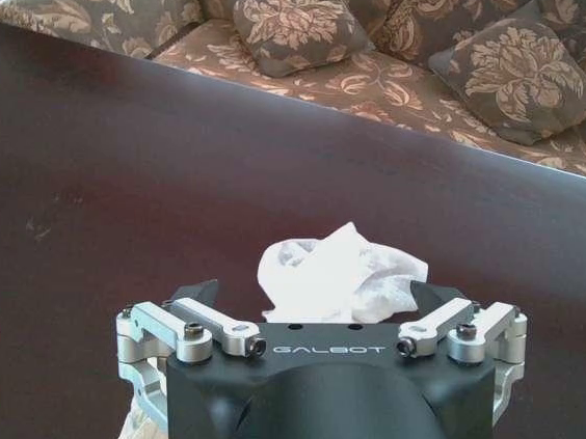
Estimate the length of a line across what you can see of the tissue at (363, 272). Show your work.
Real size ≈ 12.3 cm
Opposite edges: (258, 272), (428, 272)
Size in pixels = 428 − 258 = 170 px
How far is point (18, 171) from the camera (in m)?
0.328
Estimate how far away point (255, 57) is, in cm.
115.8
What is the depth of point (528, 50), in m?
1.075
